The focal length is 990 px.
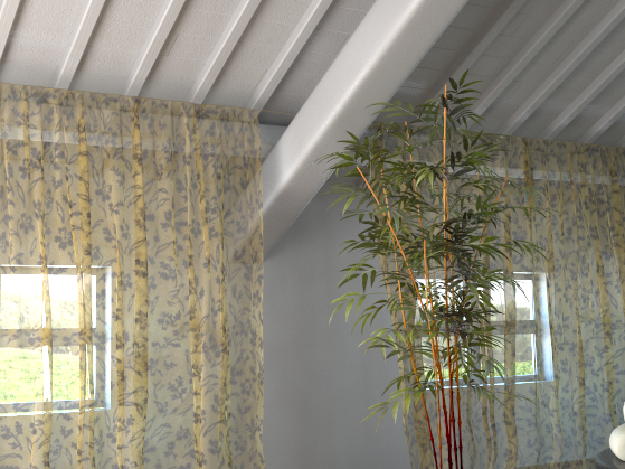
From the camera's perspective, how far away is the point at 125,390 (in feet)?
37.3

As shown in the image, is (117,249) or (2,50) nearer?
(2,50)

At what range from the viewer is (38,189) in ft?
40.2

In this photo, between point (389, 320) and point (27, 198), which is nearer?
point (389, 320)

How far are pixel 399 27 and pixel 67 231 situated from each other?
754 cm

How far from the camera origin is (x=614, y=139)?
8144 millimetres

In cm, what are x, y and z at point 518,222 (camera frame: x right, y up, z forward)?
(247, 15, 1187)

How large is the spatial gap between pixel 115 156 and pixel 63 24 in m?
6.77

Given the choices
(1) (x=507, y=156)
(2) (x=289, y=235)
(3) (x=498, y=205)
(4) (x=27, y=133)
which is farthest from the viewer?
(4) (x=27, y=133)

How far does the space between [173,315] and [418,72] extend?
5.85 meters

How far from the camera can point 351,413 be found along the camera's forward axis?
24.6 feet

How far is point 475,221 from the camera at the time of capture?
5.37m

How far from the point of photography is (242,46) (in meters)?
5.99

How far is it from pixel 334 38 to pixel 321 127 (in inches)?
23.8

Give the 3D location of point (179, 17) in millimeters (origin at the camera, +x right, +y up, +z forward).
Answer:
(-760, 1240, 5631)

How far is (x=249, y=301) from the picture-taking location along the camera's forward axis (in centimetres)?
1155

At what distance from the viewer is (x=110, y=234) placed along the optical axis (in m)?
11.8

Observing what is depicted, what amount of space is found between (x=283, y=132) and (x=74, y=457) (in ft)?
20.7

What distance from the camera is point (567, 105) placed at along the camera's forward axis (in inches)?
295

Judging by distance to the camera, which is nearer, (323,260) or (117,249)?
(323,260)

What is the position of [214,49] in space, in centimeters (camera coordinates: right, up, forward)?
(-59, 111, 594)

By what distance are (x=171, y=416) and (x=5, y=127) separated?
3.86 metres

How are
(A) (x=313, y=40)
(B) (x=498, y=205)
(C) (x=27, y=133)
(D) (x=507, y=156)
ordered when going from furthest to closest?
(C) (x=27, y=133) → (B) (x=498, y=205) → (D) (x=507, y=156) → (A) (x=313, y=40)
